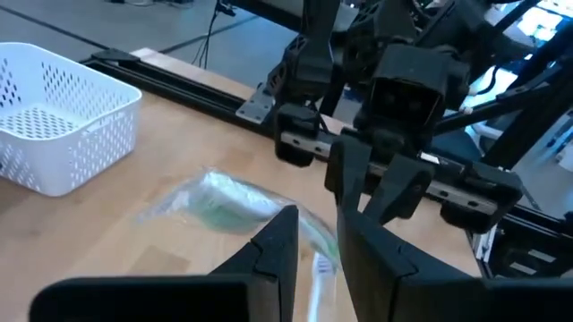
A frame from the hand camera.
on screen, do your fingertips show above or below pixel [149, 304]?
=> In the picture, the fingertips are above pixel [149, 304].
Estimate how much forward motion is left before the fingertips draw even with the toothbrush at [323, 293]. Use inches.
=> I'd say 6.1 inches.
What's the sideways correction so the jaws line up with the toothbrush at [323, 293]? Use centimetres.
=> About 2.8 centimetres to the right.
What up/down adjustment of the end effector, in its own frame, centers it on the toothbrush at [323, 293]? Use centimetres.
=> It's 18.8 centimetres down.
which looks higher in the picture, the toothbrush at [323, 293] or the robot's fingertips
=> In the picture, the robot's fingertips appear higher than the toothbrush at [323, 293].
